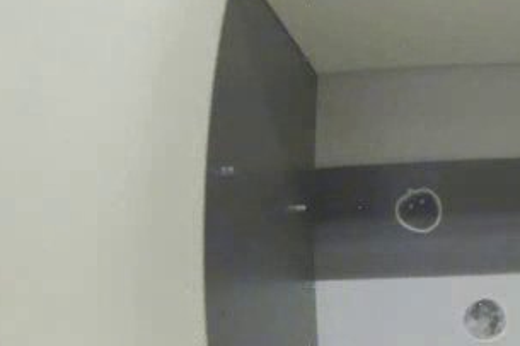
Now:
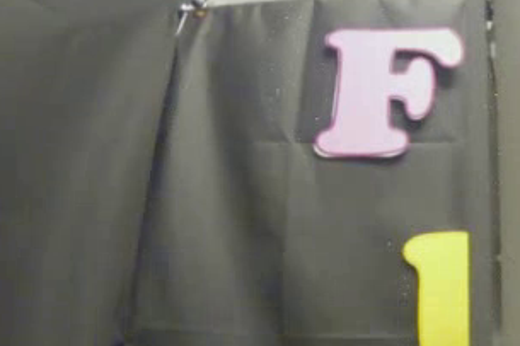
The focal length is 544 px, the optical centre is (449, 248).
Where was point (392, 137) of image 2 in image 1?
hidden
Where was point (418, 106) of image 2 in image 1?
hidden
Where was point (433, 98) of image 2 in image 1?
hidden
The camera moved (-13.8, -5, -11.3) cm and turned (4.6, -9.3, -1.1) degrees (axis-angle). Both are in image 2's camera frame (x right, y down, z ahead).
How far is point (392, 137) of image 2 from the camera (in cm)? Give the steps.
In image 1: hidden, so can't triangulate
Depth ~ 108.5 cm
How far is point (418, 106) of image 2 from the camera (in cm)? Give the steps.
In image 1: hidden, so can't triangulate
Depth ~ 110.6 cm
